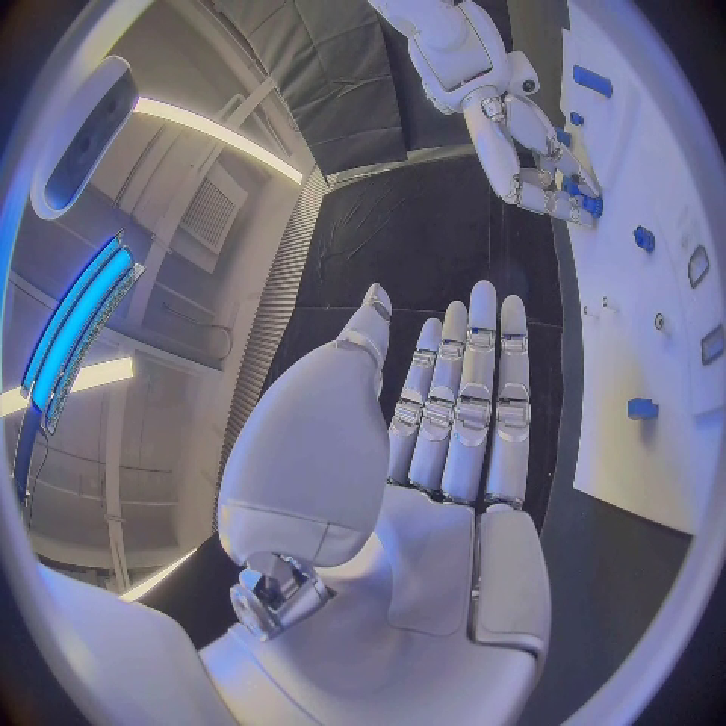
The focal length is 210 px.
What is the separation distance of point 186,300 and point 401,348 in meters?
2.005

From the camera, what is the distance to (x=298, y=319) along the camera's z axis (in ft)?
3.615

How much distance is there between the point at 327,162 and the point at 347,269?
721 mm

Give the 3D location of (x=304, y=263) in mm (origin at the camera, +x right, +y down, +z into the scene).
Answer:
(-385, -508, 1178)

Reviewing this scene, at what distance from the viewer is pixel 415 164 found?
0.970 meters

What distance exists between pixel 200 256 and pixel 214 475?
5.353ft

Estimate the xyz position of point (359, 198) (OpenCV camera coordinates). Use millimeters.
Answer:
(-45, -810, 1084)

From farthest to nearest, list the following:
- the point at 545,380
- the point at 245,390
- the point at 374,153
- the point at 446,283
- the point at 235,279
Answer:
the point at 235,279, the point at 245,390, the point at 374,153, the point at 446,283, the point at 545,380

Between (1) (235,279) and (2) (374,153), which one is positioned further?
(1) (235,279)

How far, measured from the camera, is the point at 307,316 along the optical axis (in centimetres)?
107.2

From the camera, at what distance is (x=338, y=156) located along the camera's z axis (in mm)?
1062

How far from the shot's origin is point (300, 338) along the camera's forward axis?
1.066 metres

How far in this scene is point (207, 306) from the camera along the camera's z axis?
1705 millimetres

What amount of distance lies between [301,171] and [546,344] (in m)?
2.181

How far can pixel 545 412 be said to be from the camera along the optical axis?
0.545 meters

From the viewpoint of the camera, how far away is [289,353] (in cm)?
108.0

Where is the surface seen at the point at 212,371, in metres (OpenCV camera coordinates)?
(-1.400, 0.040, 1.546)

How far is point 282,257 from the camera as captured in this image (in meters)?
1.376

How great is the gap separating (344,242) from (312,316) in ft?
1.237

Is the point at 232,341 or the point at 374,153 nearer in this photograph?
the point at 374,153

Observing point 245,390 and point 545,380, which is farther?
point 245,390

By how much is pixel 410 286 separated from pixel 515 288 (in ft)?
1.408

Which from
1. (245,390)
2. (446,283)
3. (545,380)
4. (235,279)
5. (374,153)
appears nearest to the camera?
(545,380)
